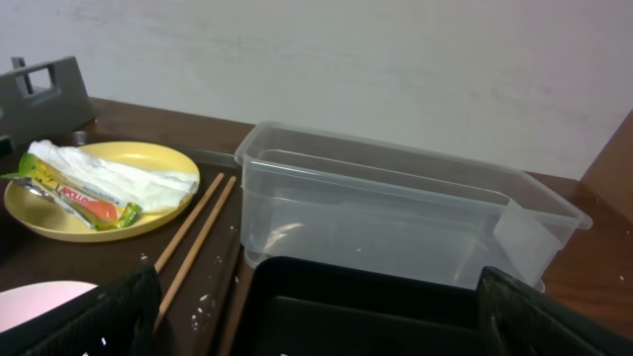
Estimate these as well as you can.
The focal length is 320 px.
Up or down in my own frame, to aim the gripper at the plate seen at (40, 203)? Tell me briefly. Go down.
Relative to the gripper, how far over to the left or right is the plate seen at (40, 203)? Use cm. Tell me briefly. 28.7cm left, roughly.
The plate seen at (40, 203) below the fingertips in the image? No.
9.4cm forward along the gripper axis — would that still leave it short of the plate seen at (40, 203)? Yes.
